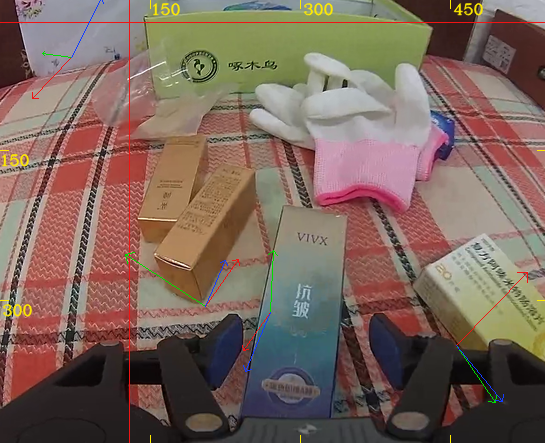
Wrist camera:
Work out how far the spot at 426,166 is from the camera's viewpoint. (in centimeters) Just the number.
24
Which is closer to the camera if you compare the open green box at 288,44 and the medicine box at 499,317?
medicine box
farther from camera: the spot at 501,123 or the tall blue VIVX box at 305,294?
spot at 501,123
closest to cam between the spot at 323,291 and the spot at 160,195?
spot at 323,291
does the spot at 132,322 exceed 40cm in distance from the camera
Nope.
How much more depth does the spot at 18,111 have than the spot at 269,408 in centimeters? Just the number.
20
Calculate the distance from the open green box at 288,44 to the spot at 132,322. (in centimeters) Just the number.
27
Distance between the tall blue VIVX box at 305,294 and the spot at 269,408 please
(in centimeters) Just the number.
6
